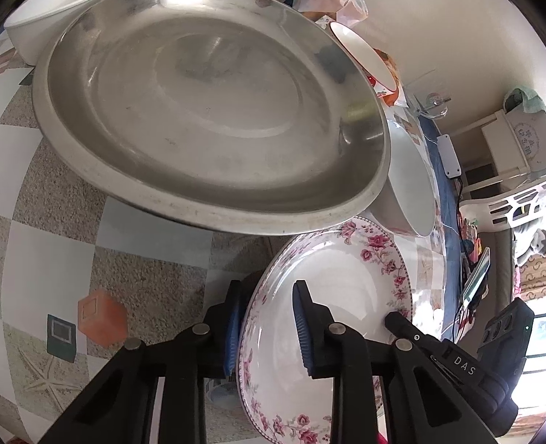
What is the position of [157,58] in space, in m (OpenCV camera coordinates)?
(-0.072, -0.105, 0.100)

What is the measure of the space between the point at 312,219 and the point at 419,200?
18.9 centimetres

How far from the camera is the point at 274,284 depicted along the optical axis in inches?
4.97

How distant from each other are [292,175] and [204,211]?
0.08m

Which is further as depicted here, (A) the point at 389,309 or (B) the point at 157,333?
(A) the point at 389,309

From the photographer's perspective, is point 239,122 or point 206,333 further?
point 239,122

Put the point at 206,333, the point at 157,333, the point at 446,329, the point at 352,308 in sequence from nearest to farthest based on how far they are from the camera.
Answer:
the point at 206,333, the point at 157,333, the point at 352,308, the point at 446,329

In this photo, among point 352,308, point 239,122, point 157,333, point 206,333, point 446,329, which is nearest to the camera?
point 206,333

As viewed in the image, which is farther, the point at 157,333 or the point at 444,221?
the point at 444,221

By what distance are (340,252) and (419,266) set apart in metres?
0.18

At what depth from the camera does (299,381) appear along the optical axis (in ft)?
0.41

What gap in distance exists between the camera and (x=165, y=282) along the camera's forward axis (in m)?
0.11

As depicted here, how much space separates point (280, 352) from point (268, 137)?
0.13m

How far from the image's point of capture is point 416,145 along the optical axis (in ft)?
1.16

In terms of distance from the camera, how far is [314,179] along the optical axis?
13.0 cm

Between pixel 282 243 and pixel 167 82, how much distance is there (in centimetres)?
12.7

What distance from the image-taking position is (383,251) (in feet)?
0.55

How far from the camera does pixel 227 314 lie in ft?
0.29

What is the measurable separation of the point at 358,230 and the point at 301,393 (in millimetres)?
126

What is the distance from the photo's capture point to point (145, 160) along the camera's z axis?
0.09m

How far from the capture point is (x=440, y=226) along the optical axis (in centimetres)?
33.8

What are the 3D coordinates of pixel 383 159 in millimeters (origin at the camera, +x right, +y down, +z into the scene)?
(69, -39, 125)

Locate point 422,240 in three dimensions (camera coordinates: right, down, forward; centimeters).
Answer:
(22.0, 2.4, 27.5)
